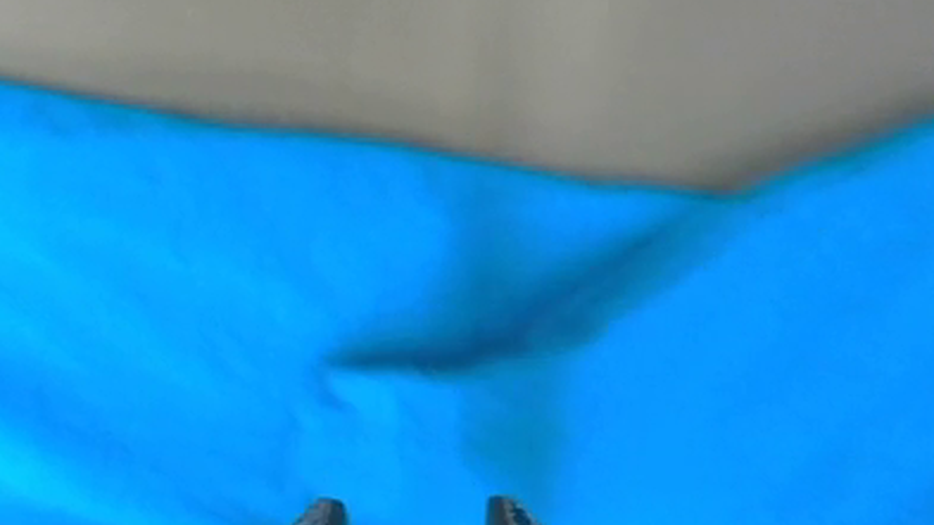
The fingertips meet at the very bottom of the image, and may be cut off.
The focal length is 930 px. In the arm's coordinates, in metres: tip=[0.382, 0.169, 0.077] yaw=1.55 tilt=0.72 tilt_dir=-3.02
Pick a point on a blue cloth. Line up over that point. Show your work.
Blue cloth: at (27, 355)
Where the gripper would land: (445, 443)
Error right in the image ≈ -0.093 m
Error up in the image ≈ 0.016 m
Image right, in the arm's axes = (cos(yaw), sin(yaw)) = (cos(1.55), sin(1.55)) = (0.021, 1.000)
Image up, in the arm's axes = (-sin(yaw), cos(yaw)) = (-1.000, 0.021)
Move = error right × image right + error up × image up = -0.093 × (0.021, 1.000) + 0.016 × (-1.000, 0.021) = (-0.018, -0.093) m
Goal = tip + move = (0.382, 0.169) + (-0.018, -0.093) = (0.364, 0.076) m
Length of the move = √((-0.018)² + (-0.093)²) = 0.095 m
Lined up to begin with (within 0.02 m)? 0.095 ≥ 0.02, so no
